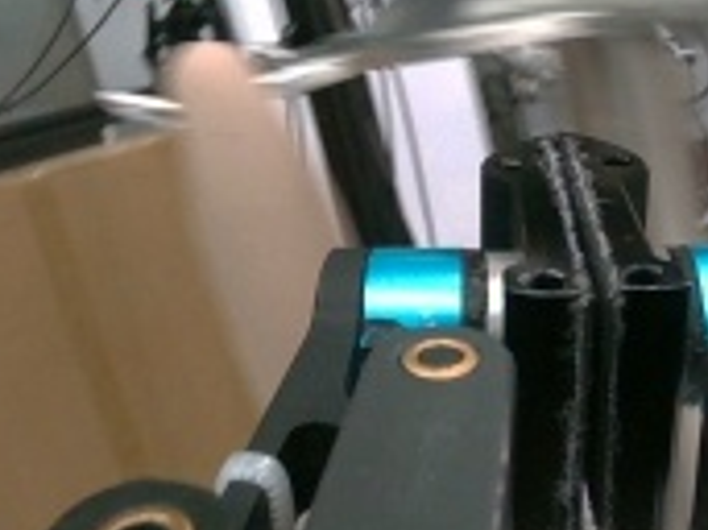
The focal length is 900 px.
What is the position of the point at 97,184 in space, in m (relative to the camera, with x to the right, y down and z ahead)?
(-0.535, -0.176, 1.974)

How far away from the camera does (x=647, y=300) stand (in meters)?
0.080

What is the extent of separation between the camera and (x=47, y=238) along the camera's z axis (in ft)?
6.310

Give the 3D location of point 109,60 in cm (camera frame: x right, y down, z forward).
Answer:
(-64.5, -55.3, 246.0)

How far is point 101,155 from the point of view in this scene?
202.4 centimetres

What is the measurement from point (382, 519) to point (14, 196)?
196.3cm

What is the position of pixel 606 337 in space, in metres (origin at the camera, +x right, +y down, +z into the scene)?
(0.024, 0.007, 0.083)

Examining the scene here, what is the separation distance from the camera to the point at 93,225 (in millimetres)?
1971

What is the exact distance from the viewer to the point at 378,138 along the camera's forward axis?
1452 millimetres

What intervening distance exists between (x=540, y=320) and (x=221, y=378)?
2.104 m

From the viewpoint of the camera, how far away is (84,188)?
1.961m

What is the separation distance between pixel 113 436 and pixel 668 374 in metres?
2.038

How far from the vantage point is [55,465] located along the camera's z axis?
1964mm

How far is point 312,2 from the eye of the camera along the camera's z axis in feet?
4.531

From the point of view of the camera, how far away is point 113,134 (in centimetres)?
217.0
